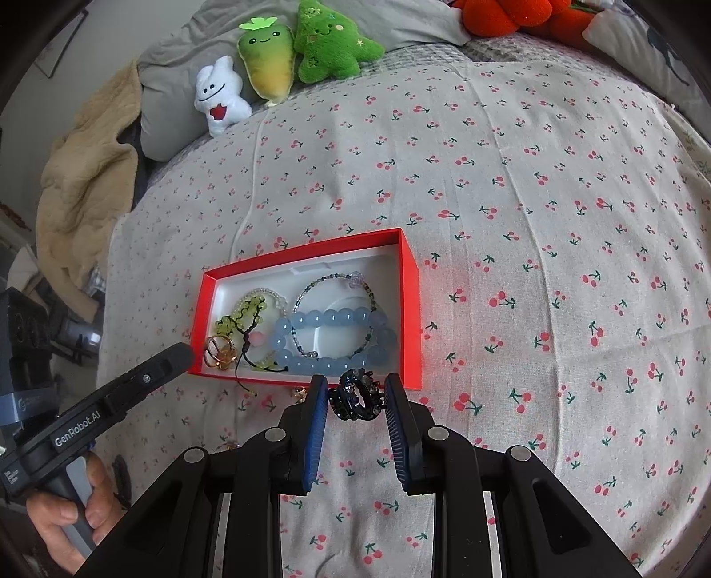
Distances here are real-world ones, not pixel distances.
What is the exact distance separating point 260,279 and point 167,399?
0.192 metres

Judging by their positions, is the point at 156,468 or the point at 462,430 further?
the point at 156,468

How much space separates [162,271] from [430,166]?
39.0 centimetres

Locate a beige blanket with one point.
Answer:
(85, 178)

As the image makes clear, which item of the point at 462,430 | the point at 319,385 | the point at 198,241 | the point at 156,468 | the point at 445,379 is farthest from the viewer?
the point at 198,241

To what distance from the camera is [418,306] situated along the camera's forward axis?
0.185 metres

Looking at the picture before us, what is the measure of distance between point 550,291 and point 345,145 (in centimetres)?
24.7

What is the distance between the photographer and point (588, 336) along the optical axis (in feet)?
0.453

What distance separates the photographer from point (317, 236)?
23.5 centimetres

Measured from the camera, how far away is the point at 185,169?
365 mm

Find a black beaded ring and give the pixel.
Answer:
(356, 396)

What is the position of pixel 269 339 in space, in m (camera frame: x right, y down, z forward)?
(-0.060, 0.018, 0.182)

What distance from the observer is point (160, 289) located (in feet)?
1.081

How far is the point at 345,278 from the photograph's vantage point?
0.181 m

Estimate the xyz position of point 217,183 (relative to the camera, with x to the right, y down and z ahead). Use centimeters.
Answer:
(-20.6, -19.1, 33.5)

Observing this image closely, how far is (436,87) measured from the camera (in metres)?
0.236

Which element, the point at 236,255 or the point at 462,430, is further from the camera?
the point at 236,255

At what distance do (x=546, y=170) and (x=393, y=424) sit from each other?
0.861ft

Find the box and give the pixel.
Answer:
[410,319]

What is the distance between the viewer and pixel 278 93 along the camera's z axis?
388 mm

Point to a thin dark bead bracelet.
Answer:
[333,285]
